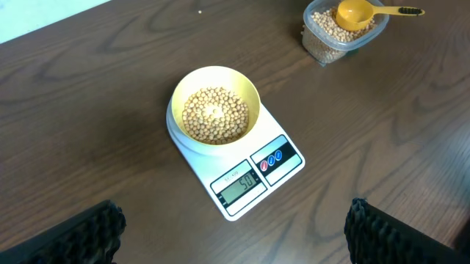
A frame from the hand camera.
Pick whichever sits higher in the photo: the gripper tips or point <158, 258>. the gripper tips
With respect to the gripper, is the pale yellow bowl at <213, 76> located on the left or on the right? left
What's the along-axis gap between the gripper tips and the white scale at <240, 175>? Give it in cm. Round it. about 22 centimeters
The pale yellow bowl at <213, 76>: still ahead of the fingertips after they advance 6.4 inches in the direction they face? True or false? true
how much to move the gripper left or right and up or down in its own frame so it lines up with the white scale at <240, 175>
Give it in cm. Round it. 1 centimeter to the right, 14 centimeters down
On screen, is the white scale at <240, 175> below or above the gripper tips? above
